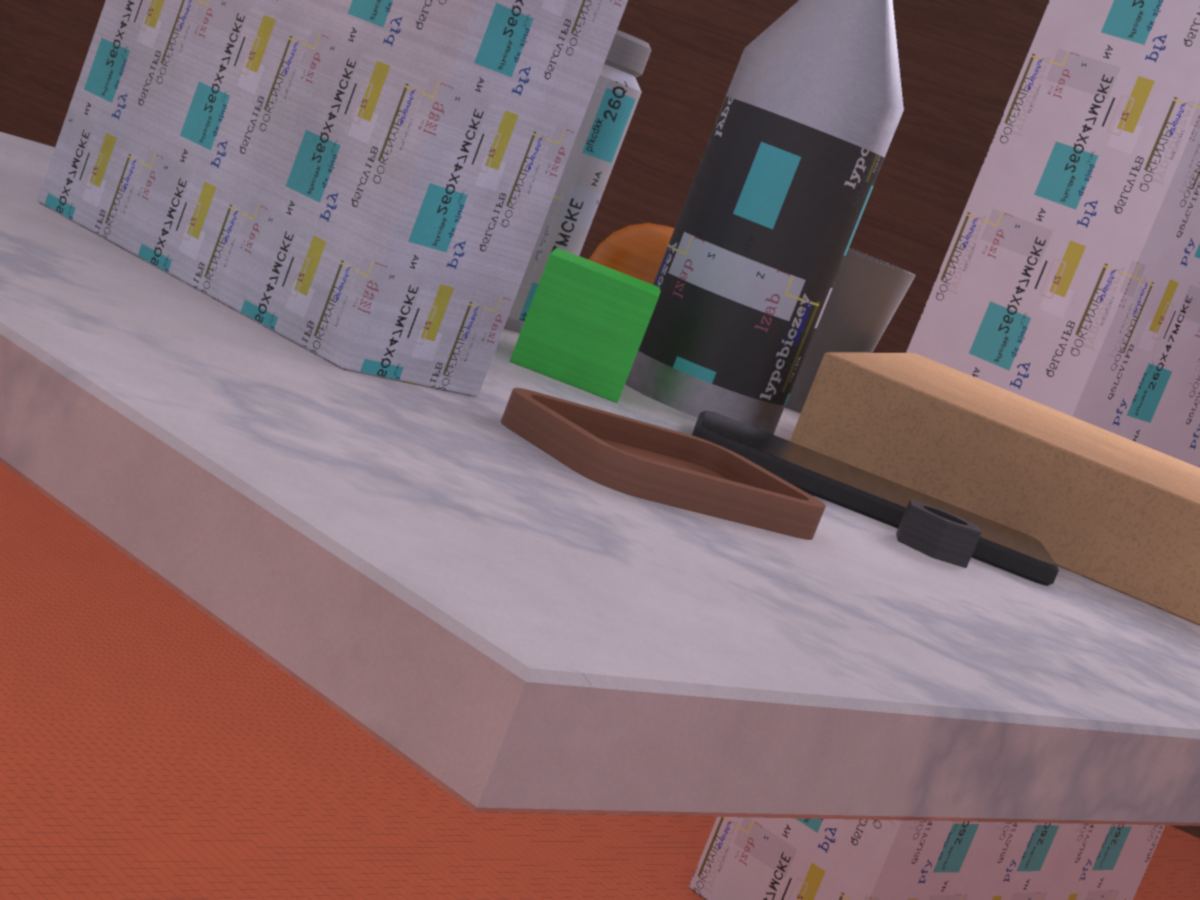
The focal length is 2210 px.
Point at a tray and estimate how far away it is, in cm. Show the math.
Location: (656, 476)
Edge pixels: (501, 420), (823, 510)
Apparent span = √((823 - 501)² + (510 - 420)²) = 334 px
True span ≈ 10.4 cm
Depth = focal length · true span / apparent span = 2210 · 10.4 / 334 = 68.8 cm
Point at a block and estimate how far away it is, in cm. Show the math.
Location: (585, 324)
Edge pixels: (563, 382), (607, 267)
Apparent span = √((607 - 563)² + (382 - 267)²) = 123 px
True span ≈ 4.7 cm
Depth = focal length · true span / apparent span = 2210 · 4.7 / 123 = 84.4 cm
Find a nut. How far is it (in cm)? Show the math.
Location: (938, 533)
Edge pixels: (902, 518), (973, 549)
Apparent span = √((973 - 902)² + (549 - 518)²) = 77 px
True span ≈ 2.7 cm
Depth = focal length · true span / apparent span = 2210 · 2.7 / 77 = 77.5 cm
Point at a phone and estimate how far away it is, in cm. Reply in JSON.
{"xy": [871, 493], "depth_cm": 79.4}
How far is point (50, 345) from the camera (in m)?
0.538
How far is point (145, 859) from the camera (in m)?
1.958
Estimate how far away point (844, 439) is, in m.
0.884
